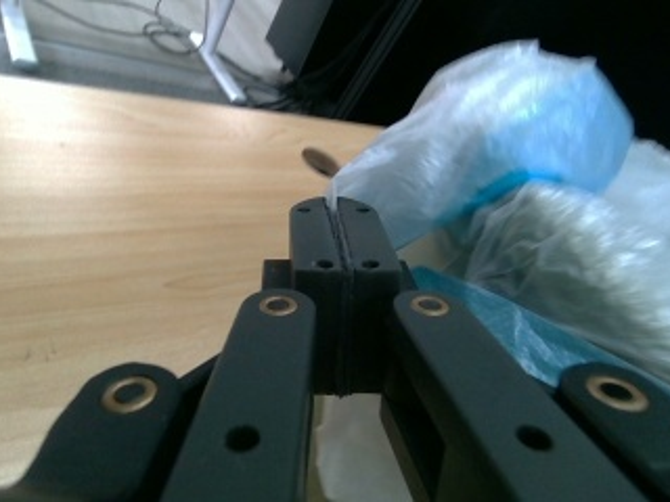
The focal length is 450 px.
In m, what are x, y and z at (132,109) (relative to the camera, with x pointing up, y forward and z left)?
(0.122, 0.375, 0.174)

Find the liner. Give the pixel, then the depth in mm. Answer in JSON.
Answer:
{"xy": [486, 157], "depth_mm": 140}

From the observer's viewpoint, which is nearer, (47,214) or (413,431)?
(413,431)

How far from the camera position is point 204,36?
6.225ft

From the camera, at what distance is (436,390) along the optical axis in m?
0.062

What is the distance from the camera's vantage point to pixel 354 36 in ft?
5.603

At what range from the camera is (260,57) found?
87.89 inches

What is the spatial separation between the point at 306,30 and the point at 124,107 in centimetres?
162.3

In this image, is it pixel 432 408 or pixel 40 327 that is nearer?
pixel 432 408

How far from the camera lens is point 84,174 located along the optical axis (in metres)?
0.296

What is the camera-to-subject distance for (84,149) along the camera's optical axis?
31.3cm

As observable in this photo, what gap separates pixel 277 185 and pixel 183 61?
1.678 metres

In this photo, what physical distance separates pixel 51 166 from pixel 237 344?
288mm

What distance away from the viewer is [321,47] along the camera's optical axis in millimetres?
1768

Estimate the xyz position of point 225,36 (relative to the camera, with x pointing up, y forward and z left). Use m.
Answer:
(1.066, 2.200, 0.547)

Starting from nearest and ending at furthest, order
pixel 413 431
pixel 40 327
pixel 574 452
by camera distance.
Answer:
pixel 574 452 → pixel 413 431 → pixel 40 327

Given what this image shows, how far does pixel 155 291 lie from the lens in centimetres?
26.4

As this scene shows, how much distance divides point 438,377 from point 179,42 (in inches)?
85.57
